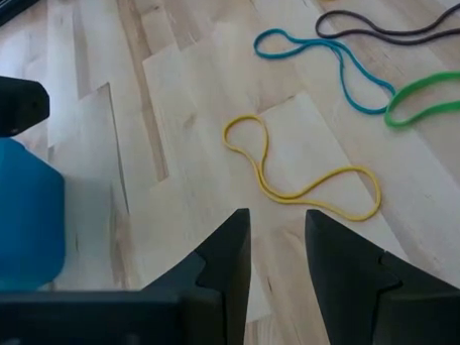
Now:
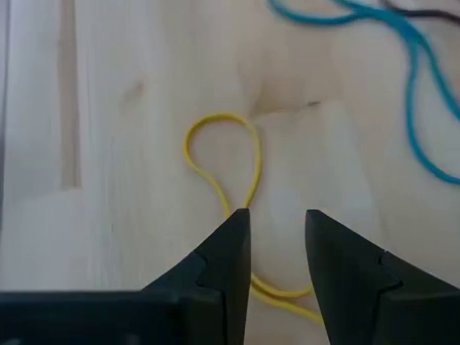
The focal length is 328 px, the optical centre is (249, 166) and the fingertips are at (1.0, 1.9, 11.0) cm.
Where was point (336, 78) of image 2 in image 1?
[300, 80]
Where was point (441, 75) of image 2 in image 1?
[357, 61]
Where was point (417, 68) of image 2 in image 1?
[343, 62]
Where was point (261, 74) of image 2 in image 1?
[259, 91]
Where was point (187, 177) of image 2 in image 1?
[227, 154]
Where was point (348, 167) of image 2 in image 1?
[317, 123]
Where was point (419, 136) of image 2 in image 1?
[352, 96]
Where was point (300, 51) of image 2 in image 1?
[277, 73]
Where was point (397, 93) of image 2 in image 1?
[335, 77]
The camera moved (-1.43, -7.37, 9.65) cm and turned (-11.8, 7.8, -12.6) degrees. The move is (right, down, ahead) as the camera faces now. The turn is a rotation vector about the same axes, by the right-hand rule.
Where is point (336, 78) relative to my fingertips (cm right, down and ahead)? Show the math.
In image 1: (300, 80)
Lens distortion: small
Corrected for the turn = (300, 80) rotated by (11.8, -7.8, 12.6) degrees = (283, 15)
Shift in y = 15 - 78 = -63 px
Pixels from centre = 15 - 166 = -151 px
Depth = (focal length * move down - pixels from centre * move ahead) / shift = (328 * (-7.37) - (-151) * 9.65) / (-63) = (-2417.36 - (-1457.15)) / (-63) = -960.21 / (-63) = 15.2 cm
Right of the camera = (x - centre x) * depth / focal length = (336 - 249) * 15.2 / 328 = 4.0 cm
Down from the camera = (y - centre y) * depth / focal length = (78 - 166) * 15.2 / 328 = -4.1 cm
From the fingertips = (right, down, depth) - fingertips = (4.0, -4.1, 15.2) - (1.0, 1.9, 11.0) = (3.0, -6.0, 4.2) cm
Between the fingers? no
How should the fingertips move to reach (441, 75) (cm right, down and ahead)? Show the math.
In image 1: (357, 61)
Lens distortion: small
Corrected for the turn = (357, 61) rotated by (11.8, -7.8, 12.6) degrees = (345, 10)
Shift in x = 345 - 441 = -96 px
Pixels from centre = 345 - 249 = 96 px
Depth = (focal length * move right - pixels from centre * move ahead) / shift = (328 * (-1.43) - 96 * 9.65) / (-96) = (-469.04 - 926.4) / (-96) = -1395.44 / (-96) = 14.5 cm
Right of the camera ~ 8.6 cm
Down from the camera ~ -4.1 cm
From the fingertips = (right, down, depth) - fingertips = (8.6, -4.1, 14.5) - (1.0, 1.9, 11.0) = (7.6, -6.0, 3.5) cm
Between the fingers? no
